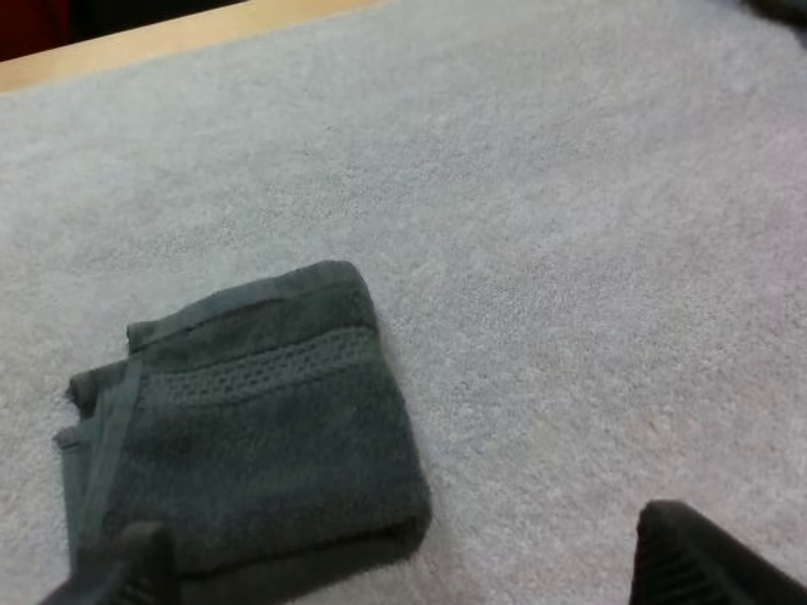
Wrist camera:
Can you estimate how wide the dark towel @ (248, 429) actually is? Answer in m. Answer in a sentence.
I'd put it at 0.148m.

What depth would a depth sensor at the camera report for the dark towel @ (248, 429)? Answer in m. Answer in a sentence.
The dark towel @ (248, 429) sits about 0.362m away.

